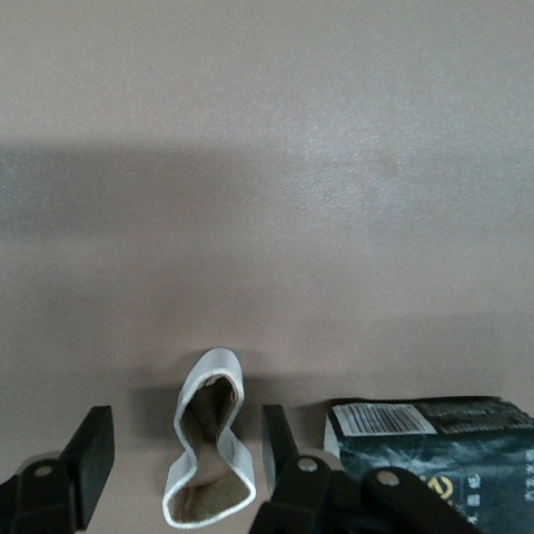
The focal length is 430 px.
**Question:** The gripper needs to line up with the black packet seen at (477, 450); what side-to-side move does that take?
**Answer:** right by 9.6cm

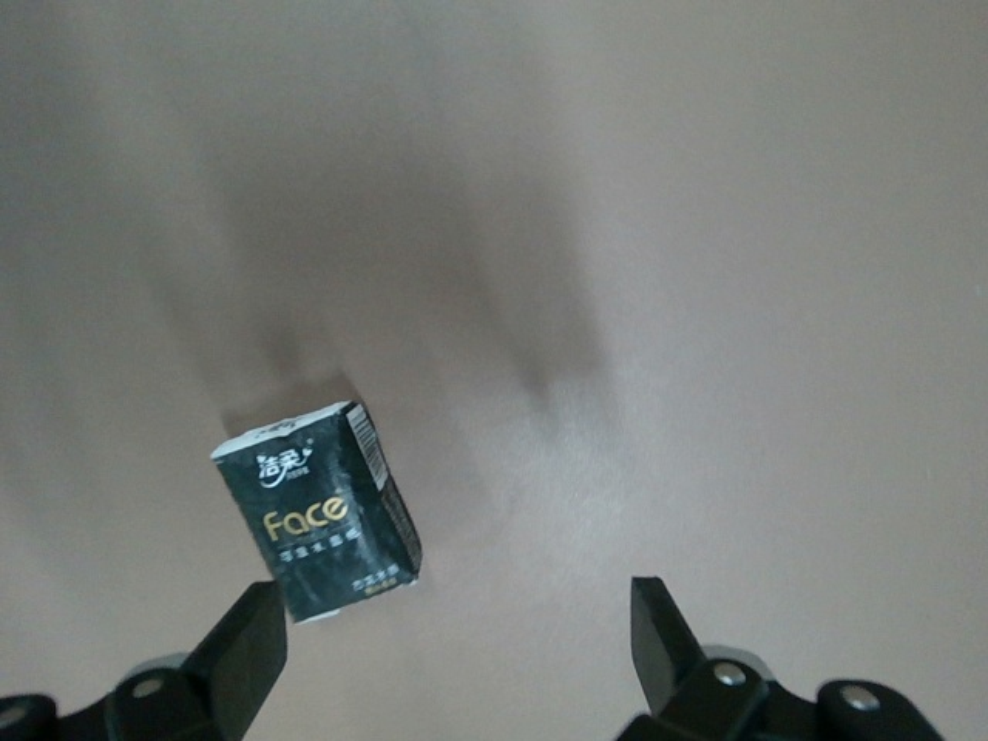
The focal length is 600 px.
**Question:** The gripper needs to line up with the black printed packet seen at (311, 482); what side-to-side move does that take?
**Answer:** left by 5.5cm

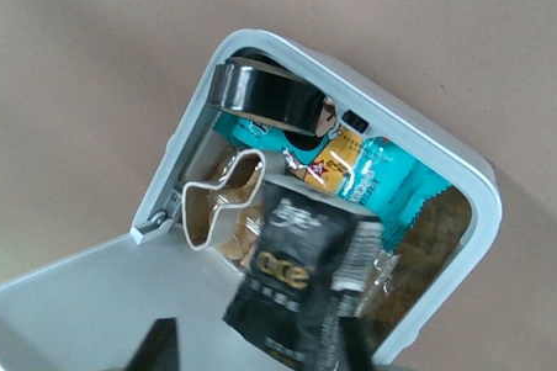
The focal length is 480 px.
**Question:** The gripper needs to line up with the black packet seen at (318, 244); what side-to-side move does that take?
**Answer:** right by 2.3cm

